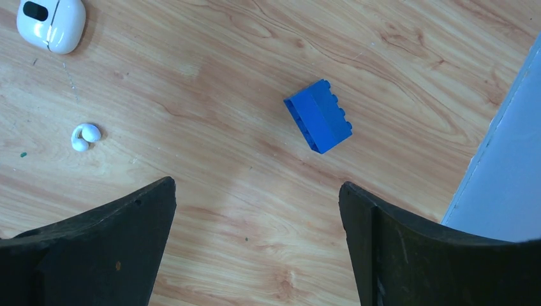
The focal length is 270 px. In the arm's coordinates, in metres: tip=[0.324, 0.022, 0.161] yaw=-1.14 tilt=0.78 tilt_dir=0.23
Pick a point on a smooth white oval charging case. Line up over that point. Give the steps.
Smooth white oval charging case: at (50, 18)
Spot straight below the gripper: (237, 152)
Gap right in the image ~ -0.155 m
Gap up in the image ~ 0.121 m
Image right, in the arm's axes = (cos(yaw), sin(yaw)) = (cos(-1.14), sin(-1.14)) = (0.418, -0.909)
Image up, in the arm's axes = (-sin(yaw), cos(yaw)) = (0.909, 0.418)
Move = gap right * image right + gap up * image up = -0.155 * (0.418, -0.909) + 0.121 * (0.909, 0.418) = (0.045, 0.191) m
New position = tip + move = (0.324, 0.022) + (0.045, 0.191) = (0.369, 0.213) m
Distance to move = sqrt(0.045**2 + 0.191**2) = 0.196 m
Lined up already (within 0.02 m)? 0.196 >= 0.02, so no
